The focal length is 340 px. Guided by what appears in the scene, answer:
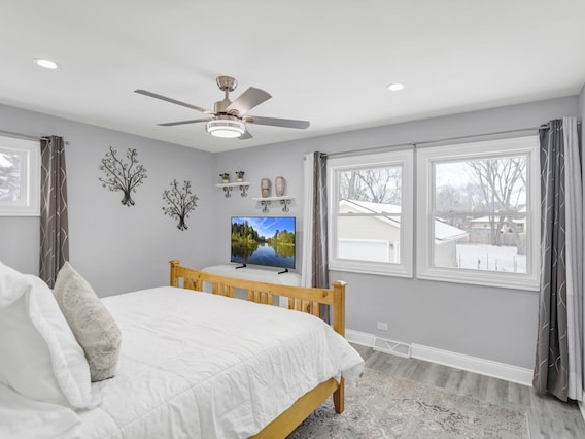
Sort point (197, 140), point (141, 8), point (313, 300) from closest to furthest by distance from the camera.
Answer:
point (141, 8) → point (313, 300) → point (197, 140)

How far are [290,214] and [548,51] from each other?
3.06 meters

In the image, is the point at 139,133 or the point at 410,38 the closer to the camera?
the point at 410,38

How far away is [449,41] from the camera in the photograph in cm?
206

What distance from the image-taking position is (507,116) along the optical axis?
3.11 m

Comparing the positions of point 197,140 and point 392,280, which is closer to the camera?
point 392,280

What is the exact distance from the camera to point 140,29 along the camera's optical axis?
1.95 m

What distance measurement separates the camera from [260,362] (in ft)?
5.83

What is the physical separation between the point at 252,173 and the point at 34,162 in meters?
2.52

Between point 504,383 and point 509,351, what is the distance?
0.28 m

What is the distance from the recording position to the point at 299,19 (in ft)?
6.07

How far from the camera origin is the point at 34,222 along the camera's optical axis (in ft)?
11.2

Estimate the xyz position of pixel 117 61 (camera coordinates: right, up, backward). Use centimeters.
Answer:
(-121, 110, -233)

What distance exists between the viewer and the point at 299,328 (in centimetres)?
217

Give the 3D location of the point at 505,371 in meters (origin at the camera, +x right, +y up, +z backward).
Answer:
(1.93, -1.38, -3.07)

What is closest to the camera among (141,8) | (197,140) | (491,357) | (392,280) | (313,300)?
(141,8)

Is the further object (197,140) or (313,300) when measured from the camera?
(197,140)

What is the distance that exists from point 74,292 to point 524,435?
2.88 m

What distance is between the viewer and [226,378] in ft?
5.18

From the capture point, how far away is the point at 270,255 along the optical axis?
451cm

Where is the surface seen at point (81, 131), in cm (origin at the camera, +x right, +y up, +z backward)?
(-236, 99, -376)

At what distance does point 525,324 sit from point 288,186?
2.96 meters

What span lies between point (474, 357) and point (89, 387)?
3259mm
